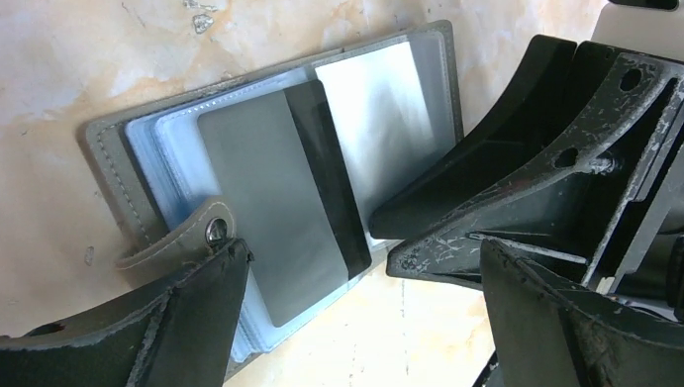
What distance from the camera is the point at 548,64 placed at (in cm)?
18.2

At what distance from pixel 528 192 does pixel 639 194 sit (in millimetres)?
40

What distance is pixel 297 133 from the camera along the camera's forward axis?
171mm

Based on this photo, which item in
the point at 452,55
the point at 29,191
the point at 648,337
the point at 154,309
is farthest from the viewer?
the point at 452,55

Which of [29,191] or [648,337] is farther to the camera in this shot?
[29,191]

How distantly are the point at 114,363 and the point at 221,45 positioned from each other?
11.7cm

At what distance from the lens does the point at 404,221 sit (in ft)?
0.661

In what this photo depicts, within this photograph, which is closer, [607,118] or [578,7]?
[607,118]

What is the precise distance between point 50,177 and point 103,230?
0.021 metres

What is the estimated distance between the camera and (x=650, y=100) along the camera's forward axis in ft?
0.440

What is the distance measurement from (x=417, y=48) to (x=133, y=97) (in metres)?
0.132

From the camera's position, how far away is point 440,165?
0.196m

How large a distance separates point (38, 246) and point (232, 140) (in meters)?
0.066

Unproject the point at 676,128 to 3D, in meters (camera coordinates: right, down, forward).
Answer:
(0.114, -0.022, 0.139)

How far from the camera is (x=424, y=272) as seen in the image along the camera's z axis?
173 mm

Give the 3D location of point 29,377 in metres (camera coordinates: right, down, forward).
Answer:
(-0.039, 0.023, 0.054)

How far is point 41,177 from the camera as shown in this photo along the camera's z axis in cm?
12.7

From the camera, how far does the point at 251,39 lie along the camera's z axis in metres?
0.163

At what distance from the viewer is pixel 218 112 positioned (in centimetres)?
15.0

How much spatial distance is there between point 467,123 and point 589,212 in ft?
0.340

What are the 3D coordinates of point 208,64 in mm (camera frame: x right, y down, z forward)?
(-47, -46, 154)

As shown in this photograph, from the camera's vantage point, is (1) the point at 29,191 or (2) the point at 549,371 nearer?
(2) the point at 549,371

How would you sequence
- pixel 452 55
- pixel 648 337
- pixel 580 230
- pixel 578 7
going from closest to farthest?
pixel 648 337 → pixel 580 230 → pixel 452 55 → pixel 578 7
